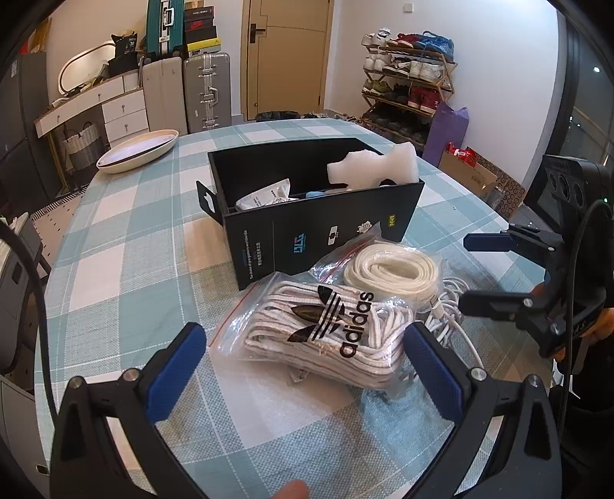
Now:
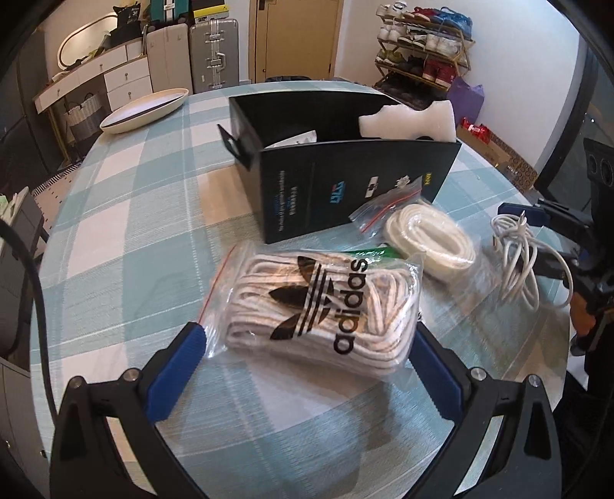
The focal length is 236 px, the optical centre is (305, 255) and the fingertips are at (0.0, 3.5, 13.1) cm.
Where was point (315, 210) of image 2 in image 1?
[280, 260]
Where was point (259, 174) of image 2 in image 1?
[226, 234]
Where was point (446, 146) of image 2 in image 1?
[407, 187]
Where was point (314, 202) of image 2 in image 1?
[277, 253]
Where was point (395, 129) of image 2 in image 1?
[360, 175]
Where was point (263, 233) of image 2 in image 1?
[237, 281]
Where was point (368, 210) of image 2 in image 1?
[331, 257]
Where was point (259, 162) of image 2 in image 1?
[225, 224]
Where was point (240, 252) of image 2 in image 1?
[218, 298]
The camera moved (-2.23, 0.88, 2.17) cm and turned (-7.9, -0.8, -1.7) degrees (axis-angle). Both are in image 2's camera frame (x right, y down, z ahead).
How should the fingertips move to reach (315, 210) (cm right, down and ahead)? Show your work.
In image 1: (280, 260)
Lens distortion: small
Corrected for the turn = (280, 260) rotated by (7.9, 0.8, 1.7) degrees = (284, 227)
Parallax in x = 284 - 315 = -31 px
Pixels from centre = 284 - 305 = -21 px
Depth = (focal length * move right - pixels from centre * move ahead) / parallax = (236 * (-2.23) - (-21) * 2.17) / (-31) = (-526.28 - (-45.57)) / (-31) = -480.71 / (-31) = 15.5 cm
Right of the camera = (x - centre x) * depth / focal length = (315 - 305) * 15.5 / 236 = 0.7 cm
Down from the camera = (y - centre y) * depth / focal length = (210 - 255) * 15.5 / 236 = -3.0 cm
Offset = (right, down, depth) - fingertips = (0.7, -3.0, 15.5) - (0.0, 3.5, 13.1) = (0.7, -6.5, 2.4) cm
Between the fingers? no
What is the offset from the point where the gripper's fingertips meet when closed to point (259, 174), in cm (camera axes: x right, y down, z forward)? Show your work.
In image 1: (226, 234)
Lens distortion: small
Corrected for the turn = (226, 234) rotated by (7.9, 0.8, 1.7) degrees = (229, 198)
Parallax in x = 229 - 259 = -30 px
Pixels from centre = 229 - 305 = -76 px
Depth = (focal length * move right - pixels from centre * move ahead) / parallax = (236 * (-2.23) - (-76) * 2.17) / (-30) = (-526.28 - (-164.92)) / (-30) = -361.36 / (-30) = 12.0 cm
Right of the camera: about -2.5 cm
Down from the camera: about -4.4 cm
Offset = (right, down, depth) - fingertips = (-2.5, -4.4, 12.0) - (0.0, 3.5, 13.1) = (-2.5, -7.9, -1.1) cm
Between the fingers? no
